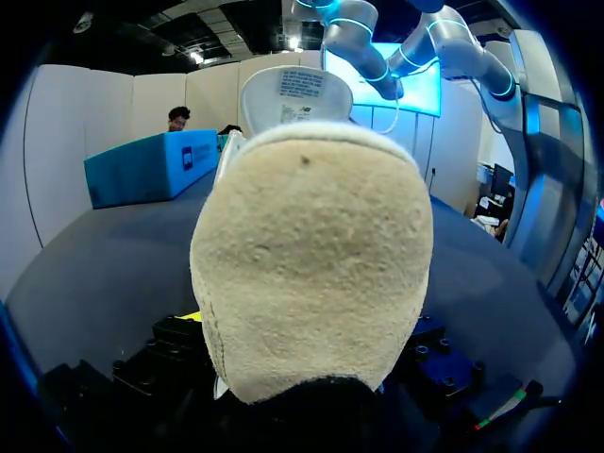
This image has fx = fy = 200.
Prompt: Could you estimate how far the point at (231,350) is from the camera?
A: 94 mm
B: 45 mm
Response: B

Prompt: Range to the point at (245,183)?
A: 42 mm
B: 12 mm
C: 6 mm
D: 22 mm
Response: A

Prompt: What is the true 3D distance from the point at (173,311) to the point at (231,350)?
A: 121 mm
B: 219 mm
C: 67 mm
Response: A

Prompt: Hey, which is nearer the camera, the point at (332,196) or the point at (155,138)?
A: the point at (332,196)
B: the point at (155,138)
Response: A

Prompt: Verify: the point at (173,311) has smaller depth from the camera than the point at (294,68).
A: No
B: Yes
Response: A

